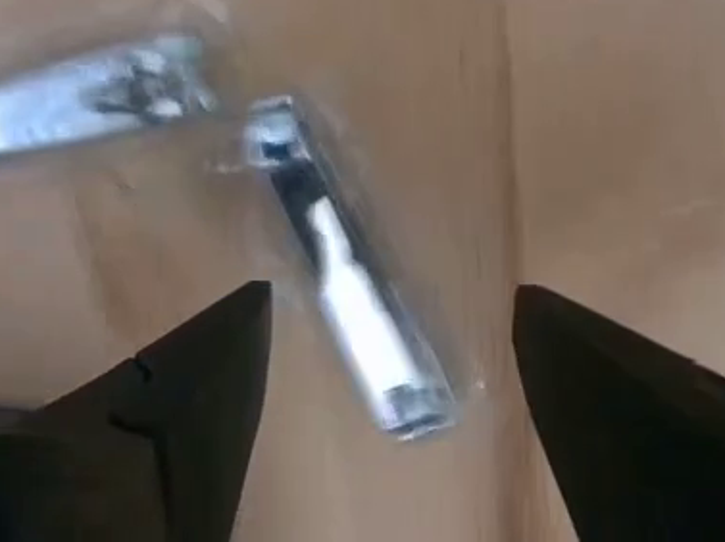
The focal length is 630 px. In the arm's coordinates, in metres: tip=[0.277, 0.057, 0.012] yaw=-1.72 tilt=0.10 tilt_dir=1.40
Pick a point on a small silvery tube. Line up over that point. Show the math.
Small silvery tube: at (383, 346)
Going straight down, the gripper lands at: (409, 246)
Offset right in the image ≈ -0.004 m
Offset up in the image ≈ -0.025 m
Image right, in the arm's axes = (cos(yaw), sin(yaw)) = (cos(-1.72), sin(-1.72)) = (-0.149, -0.989)
Image up, in the arm's axes = (-sin(yaw), cos(yaw)) = (0.989, -0.149)
Move = offset right × image right + offset up × image up = -0.004 × (-0.149, -0.989) + (-0.025) × (0.989, -0.149) = (-0.024, 0.008) m
New position = tip + move = (0.277, 0.057) + (-0.024, 0.008) = (0.253, 0.065) m
Distance to move = √((-0.024)² + 0.008²) = 0.025 m
Lined up already (within 0.02 m)? 0.025 ≥ 0.02, so no
